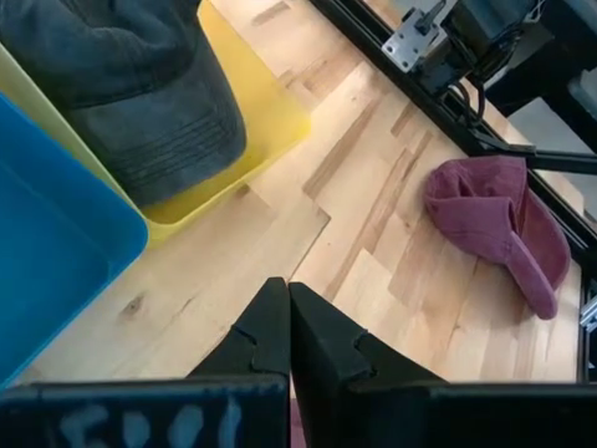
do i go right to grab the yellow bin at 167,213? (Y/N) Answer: N
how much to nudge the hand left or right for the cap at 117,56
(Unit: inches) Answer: left by 4.3in
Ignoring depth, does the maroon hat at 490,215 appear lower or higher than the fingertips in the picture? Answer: higher
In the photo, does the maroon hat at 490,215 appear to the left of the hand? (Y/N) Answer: N
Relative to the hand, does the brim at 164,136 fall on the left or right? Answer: left
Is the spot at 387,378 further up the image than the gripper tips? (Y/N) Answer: N
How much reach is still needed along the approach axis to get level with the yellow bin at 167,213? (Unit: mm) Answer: 236mm
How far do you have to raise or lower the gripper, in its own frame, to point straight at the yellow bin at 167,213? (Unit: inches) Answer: down by 2.0in
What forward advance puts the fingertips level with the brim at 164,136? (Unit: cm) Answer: 21.9cm
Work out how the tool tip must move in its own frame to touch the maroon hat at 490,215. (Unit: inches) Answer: right by 9.7in / down by 3.1in / forward by 12.5in
